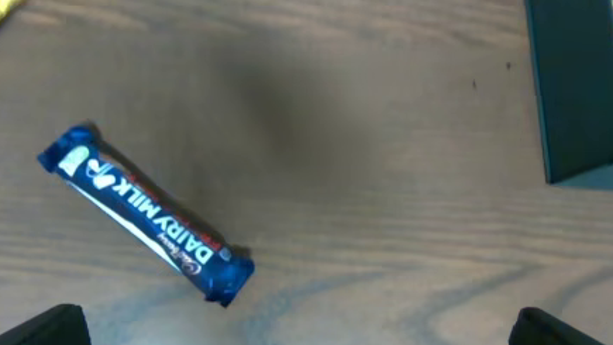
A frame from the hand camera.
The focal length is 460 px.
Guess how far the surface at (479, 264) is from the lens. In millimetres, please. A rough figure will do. Its depth is about 328 millimeters.
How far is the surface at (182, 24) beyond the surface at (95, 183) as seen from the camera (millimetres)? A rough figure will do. It's 65 millimeters deeper.
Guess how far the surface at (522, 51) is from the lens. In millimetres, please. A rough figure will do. It's roughly 387 millimeters from the lens.
